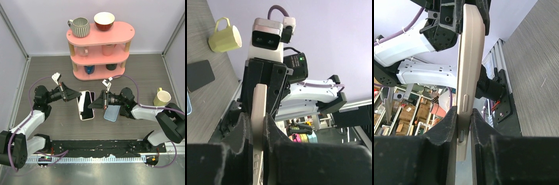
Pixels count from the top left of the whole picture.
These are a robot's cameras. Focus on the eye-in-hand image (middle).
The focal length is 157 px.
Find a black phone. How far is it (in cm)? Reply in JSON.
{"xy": [198, 74], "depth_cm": 47.5}
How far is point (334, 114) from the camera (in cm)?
106.4
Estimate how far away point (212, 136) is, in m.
0.489
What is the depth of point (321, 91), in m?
0.445
